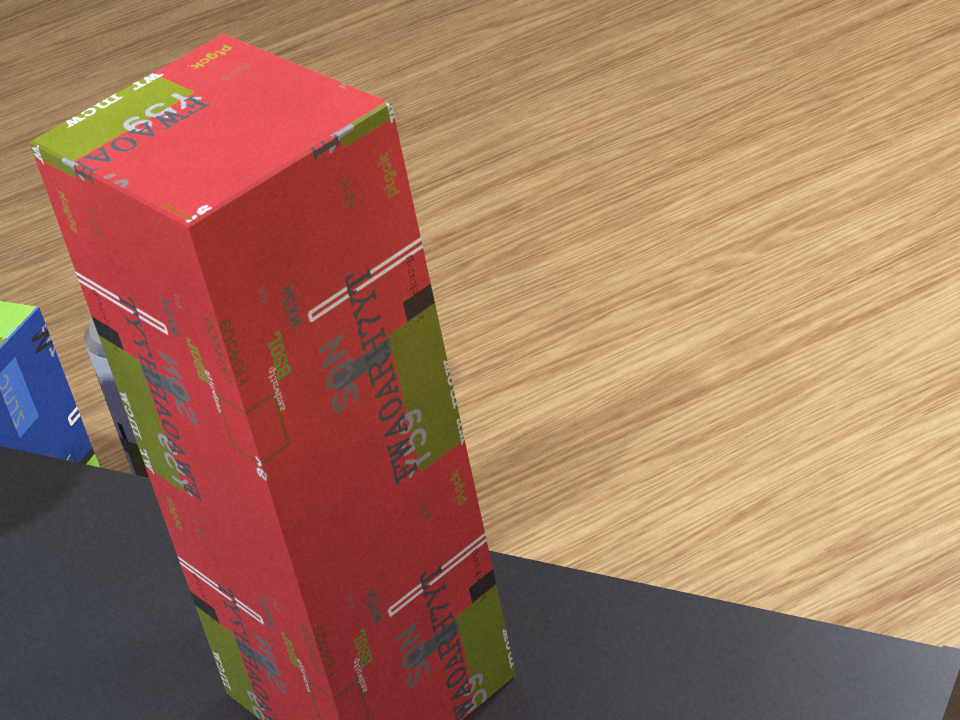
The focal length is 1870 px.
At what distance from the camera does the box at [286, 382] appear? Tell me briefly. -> Depth: 19.7in.
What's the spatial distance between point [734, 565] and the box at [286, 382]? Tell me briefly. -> It comes to 20.5in.
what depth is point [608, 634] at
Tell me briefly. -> That's 25.0in.
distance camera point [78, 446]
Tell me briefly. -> Maybe 37.0in.
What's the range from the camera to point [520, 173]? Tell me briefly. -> Its depth is about 51.6in.
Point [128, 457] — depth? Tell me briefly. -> The camera is 41.1in from point [128, 457].
